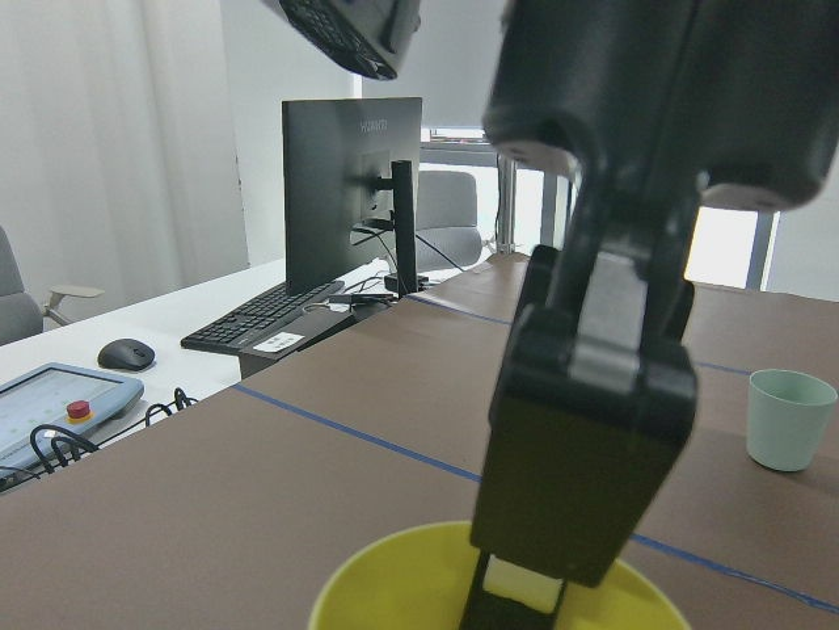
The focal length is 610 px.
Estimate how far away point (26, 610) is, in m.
0.459
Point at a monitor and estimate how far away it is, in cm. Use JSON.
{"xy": [342, 145], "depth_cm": 107.1}
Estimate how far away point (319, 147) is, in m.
1.007
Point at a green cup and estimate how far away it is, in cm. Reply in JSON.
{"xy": [791, 403], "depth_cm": 58.4}
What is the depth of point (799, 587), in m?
0.474
